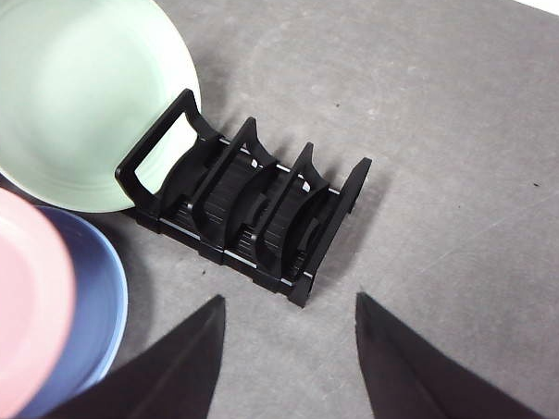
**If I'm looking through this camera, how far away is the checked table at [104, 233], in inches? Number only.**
no checked table in view

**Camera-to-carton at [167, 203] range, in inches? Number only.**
carton not visible

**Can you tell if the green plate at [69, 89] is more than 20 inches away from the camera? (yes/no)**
no

